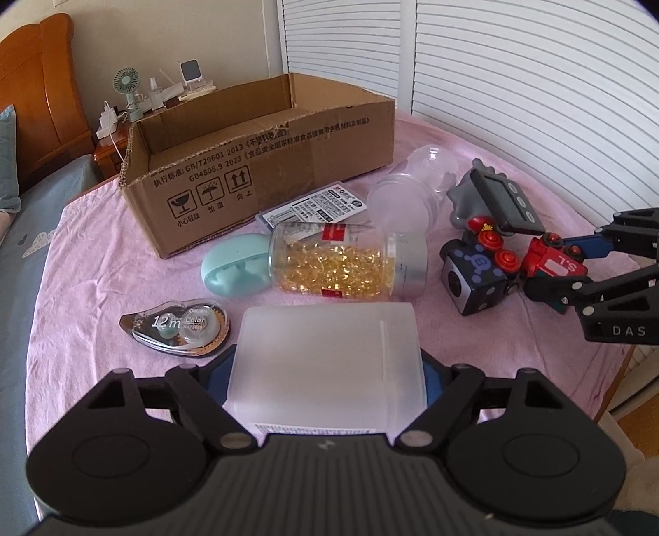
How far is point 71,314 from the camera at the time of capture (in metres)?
0.199

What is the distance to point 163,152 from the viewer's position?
1.208ft

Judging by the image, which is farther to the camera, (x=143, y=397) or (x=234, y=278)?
(x=234, y=278)

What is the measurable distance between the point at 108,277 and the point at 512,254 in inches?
12.72

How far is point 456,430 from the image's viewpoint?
6.6 centimetres

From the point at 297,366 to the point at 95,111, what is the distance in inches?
50.42

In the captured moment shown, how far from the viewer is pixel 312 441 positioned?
0.059 meters

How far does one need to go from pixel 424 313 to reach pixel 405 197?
7.9 centimetres

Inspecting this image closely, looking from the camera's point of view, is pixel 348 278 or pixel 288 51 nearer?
pixel 348 278

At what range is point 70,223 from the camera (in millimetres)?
297

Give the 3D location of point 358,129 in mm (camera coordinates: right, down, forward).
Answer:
(28, -133, 254)

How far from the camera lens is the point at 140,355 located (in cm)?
17.5

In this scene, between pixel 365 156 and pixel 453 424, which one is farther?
pixel 365 156

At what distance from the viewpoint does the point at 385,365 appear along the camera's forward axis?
118 mm

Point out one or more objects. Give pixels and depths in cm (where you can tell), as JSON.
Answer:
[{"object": "open cardboard box", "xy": [255, 165], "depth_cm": 22.8}, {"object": "correction tape dispenser", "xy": [177, 326], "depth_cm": 17.7}, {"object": "capsule bottle", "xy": [346, 260], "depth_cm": 17.0}, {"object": "frosted plastic box", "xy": [328, 363], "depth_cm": 12.1}, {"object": "clear plastic jar", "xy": [412, 194]}, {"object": "mint-green case", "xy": [237, 268], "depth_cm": 19.7}]

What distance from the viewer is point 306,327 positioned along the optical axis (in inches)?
5.21

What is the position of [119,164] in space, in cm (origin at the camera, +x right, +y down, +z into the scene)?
(-61.5, -33.3, 71.6)

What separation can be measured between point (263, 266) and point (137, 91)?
46.51 inches
